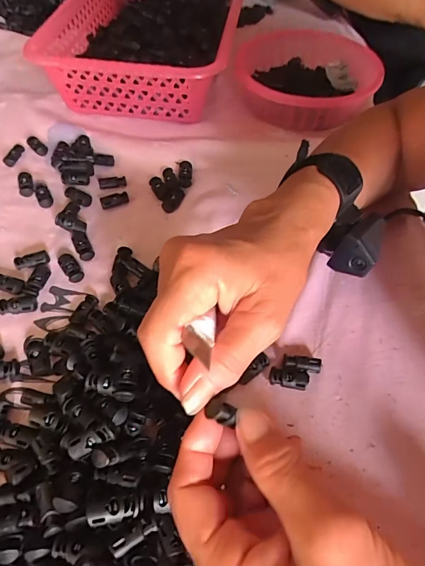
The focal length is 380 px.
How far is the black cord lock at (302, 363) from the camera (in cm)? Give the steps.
Opposite edges: (282, 359), (321, 367)
Actual span ~ 2.9 cm
Span in the image = sqrt((321 - 282)**2 + (367 - 359)**2) = 40 px
Distance = focal length * actual span / span in the image = 380 * 2.9 / 40 = 27.6 cm
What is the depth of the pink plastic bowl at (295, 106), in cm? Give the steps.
Opposite edges: (235, 70), (384, 71)
Actual span ~ 18.9 cm
Span in the image = sqrt((384 - 235)**2 + (71 - 70)**2) = 149 px
Distance = focal length * actual span / span in the image = 380 * 18.9 / 149 = 48.2 cm
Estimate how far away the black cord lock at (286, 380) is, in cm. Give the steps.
Opposite edges: (269, 373), (309, 381)
Actual span ~ 2.9 cm
Span in the image = sqrt((309 - 269)**2 + (381 - 373)**2) = 41 px
Distance = focal length * actual span / span in the image = 380 * 2.9 / 41 = 26.9 cm
